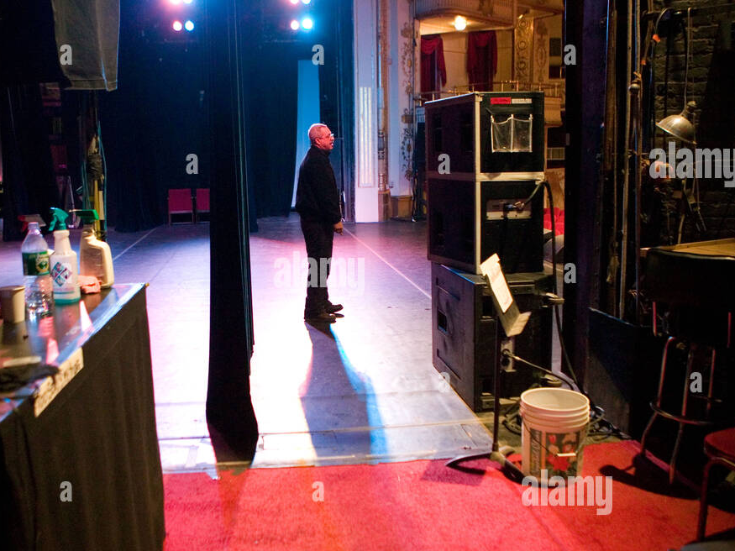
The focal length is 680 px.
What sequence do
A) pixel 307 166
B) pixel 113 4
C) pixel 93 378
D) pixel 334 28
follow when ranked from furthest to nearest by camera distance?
pixel 334 28, pixel 307 166, pixel 113 4, pixel 93 378

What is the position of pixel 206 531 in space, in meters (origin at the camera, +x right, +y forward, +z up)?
(-0.69, 2.78, -1.09)

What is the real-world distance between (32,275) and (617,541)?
2.46m

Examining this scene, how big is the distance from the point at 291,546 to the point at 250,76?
39.3 ft

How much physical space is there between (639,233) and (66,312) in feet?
9.89

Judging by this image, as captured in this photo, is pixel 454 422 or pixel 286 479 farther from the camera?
pixel 454 422

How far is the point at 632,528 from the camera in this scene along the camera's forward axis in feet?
9.32

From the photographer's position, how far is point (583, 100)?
13.9 ft

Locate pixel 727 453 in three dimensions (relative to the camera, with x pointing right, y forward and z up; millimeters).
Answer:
(1272, 2467, -633)

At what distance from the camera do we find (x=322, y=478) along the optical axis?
3.26 m

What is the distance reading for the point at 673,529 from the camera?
284 cm

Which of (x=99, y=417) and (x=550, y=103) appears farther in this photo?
(x=550, y=103)

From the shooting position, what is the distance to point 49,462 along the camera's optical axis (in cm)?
142

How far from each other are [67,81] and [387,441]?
7.72 ft

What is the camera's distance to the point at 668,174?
153 inches

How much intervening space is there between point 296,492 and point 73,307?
1428 millimetres

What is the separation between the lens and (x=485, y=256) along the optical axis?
409 cm

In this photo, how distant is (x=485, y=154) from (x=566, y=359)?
50.0 inches

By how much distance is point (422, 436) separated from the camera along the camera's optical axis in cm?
375

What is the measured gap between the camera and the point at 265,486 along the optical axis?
3.17 metres

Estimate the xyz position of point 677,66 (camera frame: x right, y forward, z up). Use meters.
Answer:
(1.68, 3.91, 1.13)

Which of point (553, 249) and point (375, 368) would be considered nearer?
point (553, 249)

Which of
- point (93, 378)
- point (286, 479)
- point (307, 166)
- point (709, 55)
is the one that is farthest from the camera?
point (307, 166)
